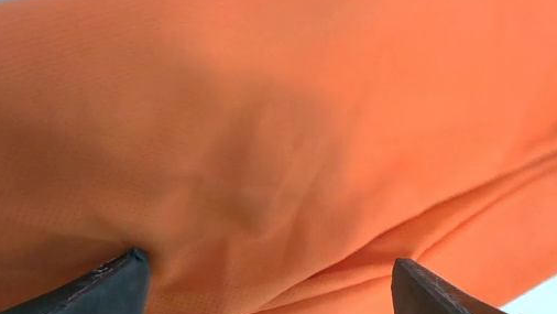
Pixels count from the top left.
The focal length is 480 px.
(1) Tell me the gap between the fingertips and the orange cloth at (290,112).
Solution: Around 0.049 m.
